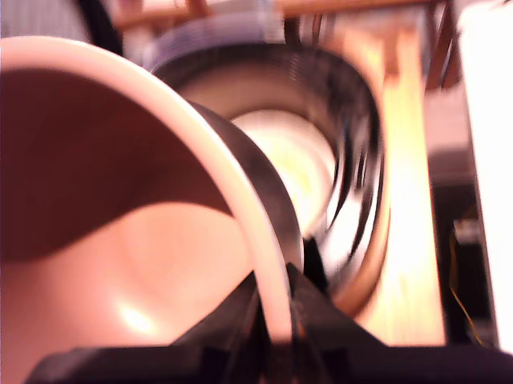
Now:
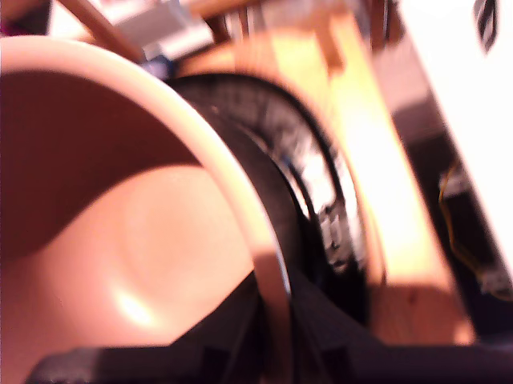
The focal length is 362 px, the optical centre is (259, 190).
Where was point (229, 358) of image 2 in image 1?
on the gripper
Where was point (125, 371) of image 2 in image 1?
on the gripper
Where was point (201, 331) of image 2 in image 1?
on the gripper
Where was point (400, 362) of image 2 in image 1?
on the gripper
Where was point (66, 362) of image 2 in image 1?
on the gripper
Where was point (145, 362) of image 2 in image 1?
on the gripper
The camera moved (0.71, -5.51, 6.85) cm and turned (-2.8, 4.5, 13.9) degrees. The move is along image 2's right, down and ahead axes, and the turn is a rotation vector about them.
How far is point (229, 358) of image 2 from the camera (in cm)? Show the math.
In image 1: it moves with the camera, so can't triangulate
Estimated depth ≈ 7.6 cm
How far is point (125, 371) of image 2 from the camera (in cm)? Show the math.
In image 1: it moves with the camera, so can't triangulate
Estimated depth ≈ 5.5 cm
